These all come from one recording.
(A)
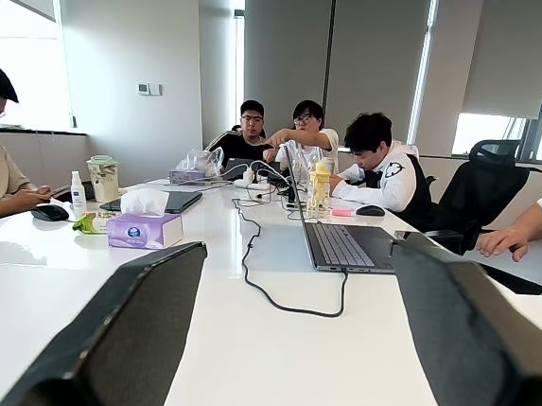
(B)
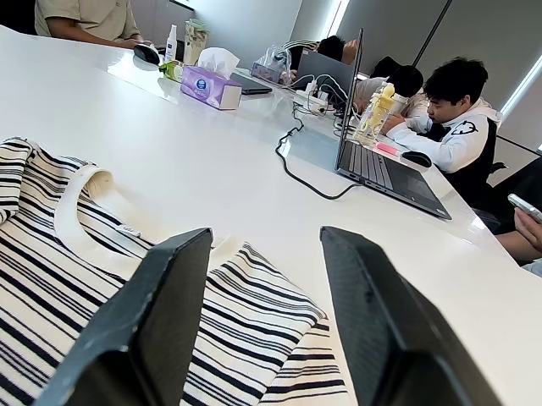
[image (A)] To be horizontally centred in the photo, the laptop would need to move left.
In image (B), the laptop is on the right.
